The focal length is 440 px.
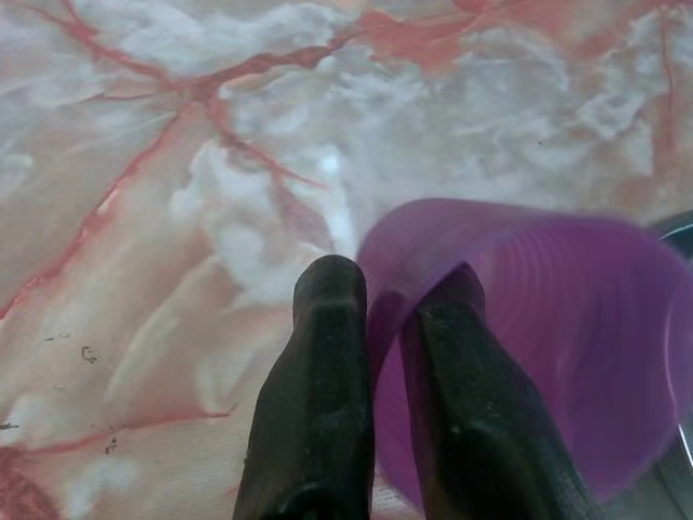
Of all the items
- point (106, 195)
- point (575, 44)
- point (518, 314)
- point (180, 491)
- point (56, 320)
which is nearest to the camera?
point (518, 314)

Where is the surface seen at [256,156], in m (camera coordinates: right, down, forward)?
(-0.045, -0.050, 0.207)

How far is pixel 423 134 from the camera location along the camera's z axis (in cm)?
22.2

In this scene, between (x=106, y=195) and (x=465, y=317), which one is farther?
(x=106, y=195)

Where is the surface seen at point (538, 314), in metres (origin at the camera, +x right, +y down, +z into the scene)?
(0.054, 0.016, 0.125)

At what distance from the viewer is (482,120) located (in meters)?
0.229

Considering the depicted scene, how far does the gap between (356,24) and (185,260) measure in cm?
17.1

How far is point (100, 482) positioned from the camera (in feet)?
0.482

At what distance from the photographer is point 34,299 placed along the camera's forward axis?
17.1 centimetres

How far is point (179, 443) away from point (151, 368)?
0.030 metres

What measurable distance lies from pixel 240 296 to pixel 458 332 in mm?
127

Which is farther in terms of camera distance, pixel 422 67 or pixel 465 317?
pixel 422 67

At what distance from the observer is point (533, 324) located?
0.411ft

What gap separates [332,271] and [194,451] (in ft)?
0.341

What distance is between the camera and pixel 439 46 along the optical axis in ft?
0.824

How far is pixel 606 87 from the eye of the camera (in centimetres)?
24.8

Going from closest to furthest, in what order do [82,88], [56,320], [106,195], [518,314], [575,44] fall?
[518,314]
[56,320]
[106,195]
[82,88]
[575,44]

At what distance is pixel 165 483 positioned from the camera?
0.148 meters

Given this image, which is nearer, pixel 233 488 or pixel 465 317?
pixel 465 317

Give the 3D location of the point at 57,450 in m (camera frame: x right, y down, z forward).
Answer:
(-0.102, 0.066, 0.150)

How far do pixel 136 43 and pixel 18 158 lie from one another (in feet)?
0.287

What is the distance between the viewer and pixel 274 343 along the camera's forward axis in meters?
0.171

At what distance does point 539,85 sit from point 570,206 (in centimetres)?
8.0
